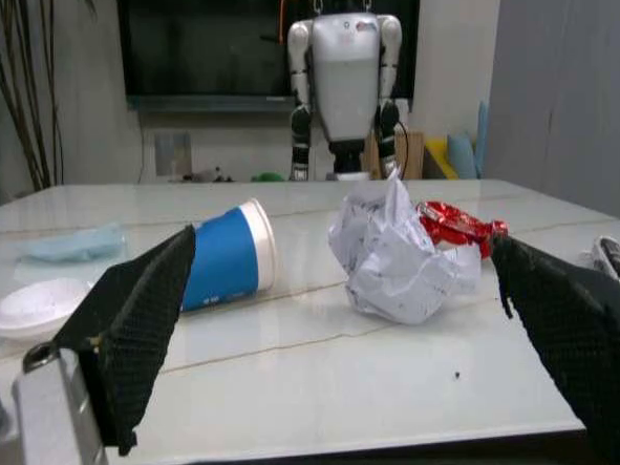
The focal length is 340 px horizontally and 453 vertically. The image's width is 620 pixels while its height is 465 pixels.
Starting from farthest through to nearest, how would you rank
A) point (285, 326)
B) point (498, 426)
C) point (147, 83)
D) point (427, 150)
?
1. point (427, 150)
2. point (147, 83)
3. point (285, 326)
4. point (498, 426)

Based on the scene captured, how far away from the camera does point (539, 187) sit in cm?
145.3

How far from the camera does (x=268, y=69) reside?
230.4cm

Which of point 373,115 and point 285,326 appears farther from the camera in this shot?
point 373,115

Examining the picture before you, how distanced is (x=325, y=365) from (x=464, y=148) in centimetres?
233.5

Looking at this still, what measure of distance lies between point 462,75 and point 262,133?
151.5 cm

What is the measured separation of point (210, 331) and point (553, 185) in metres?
1.539

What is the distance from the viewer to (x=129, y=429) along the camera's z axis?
0.077 m

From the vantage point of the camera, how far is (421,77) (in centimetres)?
248.5

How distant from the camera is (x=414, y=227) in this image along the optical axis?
0.366m

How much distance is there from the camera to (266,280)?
1.256ft

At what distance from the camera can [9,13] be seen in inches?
74.73

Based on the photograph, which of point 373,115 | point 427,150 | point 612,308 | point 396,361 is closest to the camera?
point 612,308

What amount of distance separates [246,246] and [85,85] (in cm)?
256.0

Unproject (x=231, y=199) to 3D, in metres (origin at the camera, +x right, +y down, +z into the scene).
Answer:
(-0.179, -0.057, 0.772)

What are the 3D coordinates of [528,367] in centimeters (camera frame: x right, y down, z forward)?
(19.2, 8.9, 29.6)

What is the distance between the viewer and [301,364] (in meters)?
0.297

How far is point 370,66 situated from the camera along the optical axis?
3.320ft

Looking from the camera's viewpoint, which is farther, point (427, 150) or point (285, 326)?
point (427, 150)

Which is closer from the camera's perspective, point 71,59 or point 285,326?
point 285,326

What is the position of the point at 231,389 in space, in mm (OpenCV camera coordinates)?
(-63, 94, 270)

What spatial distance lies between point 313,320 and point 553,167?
1.460 metres

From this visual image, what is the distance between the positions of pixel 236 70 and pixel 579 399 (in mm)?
2422
